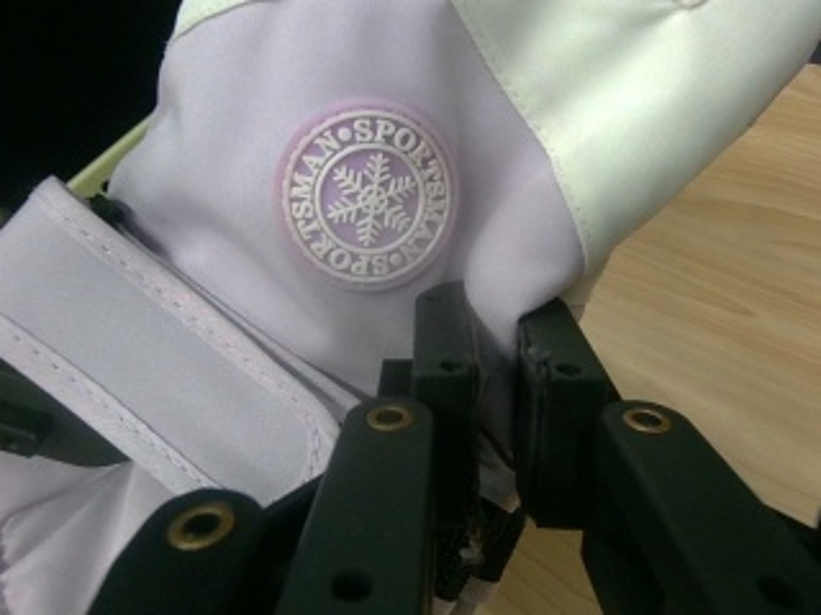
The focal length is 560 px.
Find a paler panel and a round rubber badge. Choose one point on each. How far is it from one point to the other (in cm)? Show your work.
Paler panel: pixel (634, 119), depth: about 8.1 cm
Round rubber badge: pixel (365, 196), depth: about 8.1 cm
Offset across the image: about 4.1 cm
Depth offset = 8.1 - 8.1 = 0.0 cm
Total distance = sqrt(offset across the image^2 + depth offset^2) = sqrt(4.1^2 + 0.0^2) = 4.1 cm
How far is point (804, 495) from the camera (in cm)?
22.4
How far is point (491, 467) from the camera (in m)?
0.091
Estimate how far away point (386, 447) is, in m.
0.062
